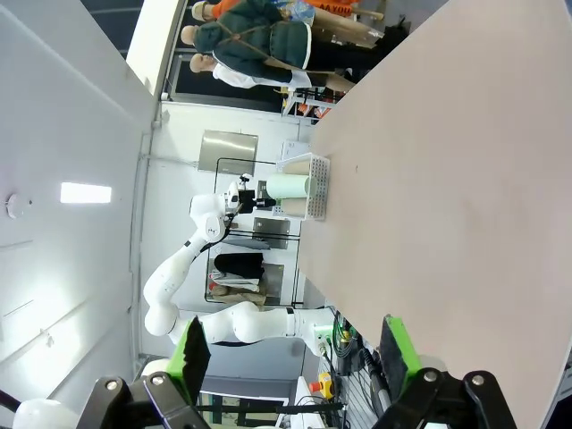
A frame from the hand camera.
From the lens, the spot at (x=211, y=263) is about 434.3 centimeters away.
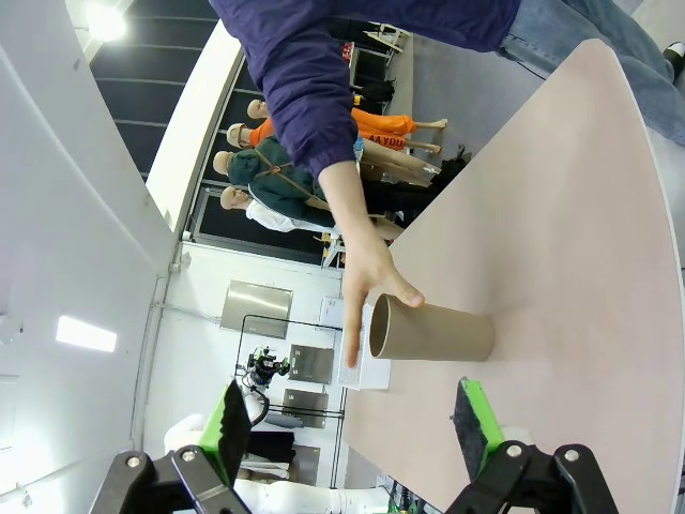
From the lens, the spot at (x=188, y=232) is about 446.5 centimeters away.
